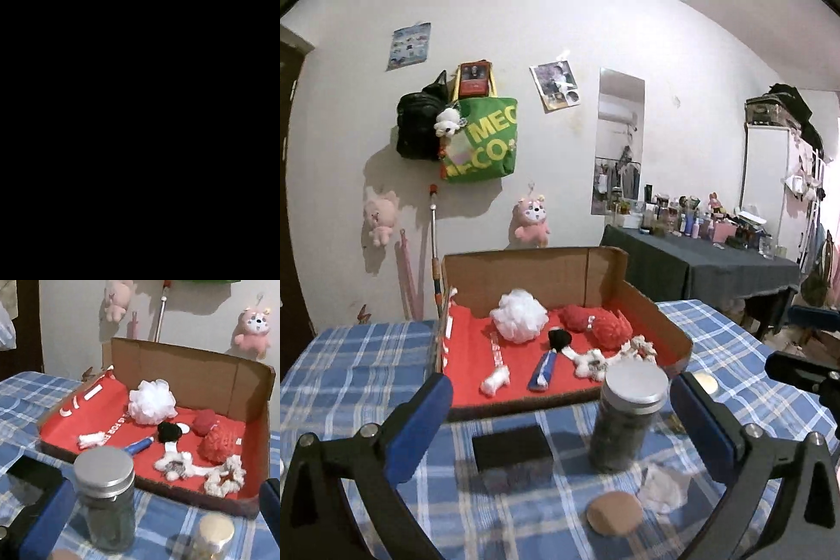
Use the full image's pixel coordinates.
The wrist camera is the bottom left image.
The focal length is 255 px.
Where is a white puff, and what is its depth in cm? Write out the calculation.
Location: (153, 402)
Endpoints: (149, 381), (153, 425)
Size in the image = sqrt((153 - 149)^2 + (425 - 381)^2) = 44 px
Physical size ≈ 8.6 cm
Distance = focal length * physical size / size in the image = 255 * 8.6 / 44 = 49.8 cm
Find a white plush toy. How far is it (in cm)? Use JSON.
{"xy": [175, 465], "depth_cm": 39.0}
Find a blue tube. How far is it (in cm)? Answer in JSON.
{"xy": [140, 446], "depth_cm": 41.6}
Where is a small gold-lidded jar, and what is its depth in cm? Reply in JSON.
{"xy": [208, 544], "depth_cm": 21.5}
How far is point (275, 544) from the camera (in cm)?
28.2
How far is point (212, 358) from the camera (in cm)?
49.9
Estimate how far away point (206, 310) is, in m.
1.25
